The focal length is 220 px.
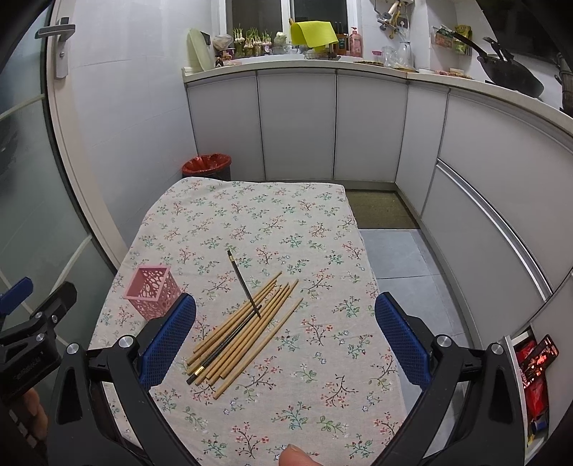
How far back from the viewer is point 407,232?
1001 millimetres

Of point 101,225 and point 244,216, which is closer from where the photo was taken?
point 101,225

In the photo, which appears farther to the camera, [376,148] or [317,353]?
[376,148]

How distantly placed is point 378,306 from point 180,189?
2.453 ft

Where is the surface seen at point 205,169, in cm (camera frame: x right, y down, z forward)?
(-43.6, -35.0, 109.6)

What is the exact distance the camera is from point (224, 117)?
1044 millimetres

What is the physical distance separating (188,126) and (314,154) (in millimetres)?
727

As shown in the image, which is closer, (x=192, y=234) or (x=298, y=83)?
(x=192, y=234)

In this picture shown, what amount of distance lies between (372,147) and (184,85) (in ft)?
3.63

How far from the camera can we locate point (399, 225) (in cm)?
105.0

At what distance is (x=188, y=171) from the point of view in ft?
3.15

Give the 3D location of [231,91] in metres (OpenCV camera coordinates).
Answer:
(-0.288, -0.744, 0.951)

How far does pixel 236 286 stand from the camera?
42.9cm

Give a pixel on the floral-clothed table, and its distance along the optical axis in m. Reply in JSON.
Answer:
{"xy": [322, 412], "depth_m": 0.234}

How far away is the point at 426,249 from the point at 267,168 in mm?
960

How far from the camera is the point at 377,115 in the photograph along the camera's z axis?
98.7 centimetres

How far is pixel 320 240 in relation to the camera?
523mm

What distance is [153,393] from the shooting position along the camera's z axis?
242 millimetres
